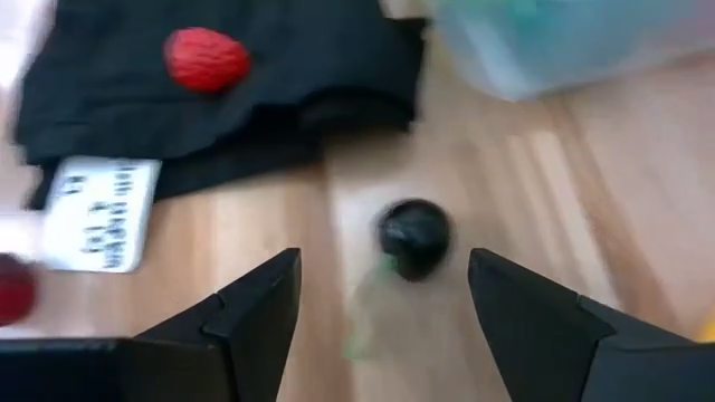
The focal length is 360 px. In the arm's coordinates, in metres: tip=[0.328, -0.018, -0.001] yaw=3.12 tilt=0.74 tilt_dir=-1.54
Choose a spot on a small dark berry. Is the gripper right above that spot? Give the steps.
Small dark berry: pixel (415, 235)
Where the gripper would land: (393, 269)
Gap right in the image ~ 0.007 m
Gap up in the image ~ 0.009 m
Image right, in the arm's axes = (cos(yaw), sin(yaw)) = (cos(3.12), sin(3.12)) = (-1.000, 0.022)
Image up, in the arm's axes = (-sin(yaw), cos(yaw)) = (-0.022, -1.000)
Move = gap right * image right + gap up * image up = 0.007 * (-1.000, 0.022) + 0.009 * (-0.022, -1.000) = (-0.007, -0.009) m
Goal = tip + move = (0.328, -0.018) + (-0.007, -0.009) = (0.321, -0.027) m
Length of the move = sqrt((-0.007)**2 + (-0.009)**2) = 0.011 m
Lined up (within 0.02 m)? 0.011 < 0.02, so yes
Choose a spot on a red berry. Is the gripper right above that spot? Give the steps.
Red berry: pixel (206, 58)
Where the gripper would land: (393, 269)
Gap right in the image ~ -0.067 m
Gap up in the image ~ 0.078 m
Image right, in the arm's axes = (cos(yaw), sin(yaw)) = (cos(3.12), sin(3.12)) = (-1.000, 0.022)
Image up, in the arm's axes = (-sin(yaw), cos(yaw)) = (-0.022, -1.000)
Move = gap right * image right + gap up * image up = -0.067 * (-1.000, 0.022) + 0.078 * (-0.022, -1.000) = (0.065, -0.079) m
Goal = tip + move = (0.328, -0.018) + (0.065, -0.079) = (0.393, -0.097) m
Length of the move = sqrt(0.065**2 + (-0.079)**2) = 0.102 m
Lined up (within 0.02 m)? 0.102 >= 0.02, so no
